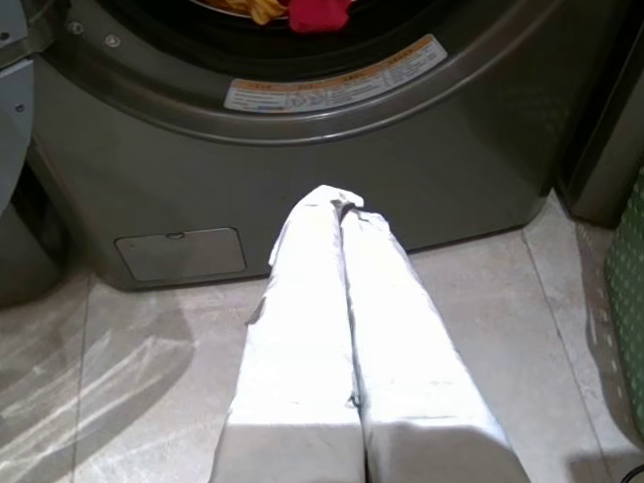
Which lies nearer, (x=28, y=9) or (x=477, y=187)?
(x=28, y=9)

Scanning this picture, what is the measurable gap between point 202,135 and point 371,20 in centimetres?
21.6

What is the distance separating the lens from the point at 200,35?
2.164 feet

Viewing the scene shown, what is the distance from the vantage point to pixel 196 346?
0.877 m

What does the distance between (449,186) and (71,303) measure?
557 mm

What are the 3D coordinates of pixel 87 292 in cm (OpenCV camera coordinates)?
(-34.6, 7.5, 92.5)

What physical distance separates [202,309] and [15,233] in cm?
26.9

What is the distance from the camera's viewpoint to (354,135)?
2.351 ft

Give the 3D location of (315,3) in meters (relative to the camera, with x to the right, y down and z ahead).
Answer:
(-0.008, -0.253, 0.693)

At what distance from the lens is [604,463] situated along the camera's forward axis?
30.62 inches

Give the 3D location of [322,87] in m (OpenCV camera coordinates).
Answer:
(-0.001, -0.164, 0.690)

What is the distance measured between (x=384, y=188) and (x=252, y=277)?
0.238 m

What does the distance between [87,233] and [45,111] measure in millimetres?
211

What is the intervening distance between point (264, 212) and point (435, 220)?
0.787ft

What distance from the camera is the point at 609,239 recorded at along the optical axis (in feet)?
3.120

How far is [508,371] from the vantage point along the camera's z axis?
847 mm

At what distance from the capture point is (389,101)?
0.707 meters

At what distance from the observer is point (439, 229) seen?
90.7cm

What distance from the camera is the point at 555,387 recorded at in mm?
834
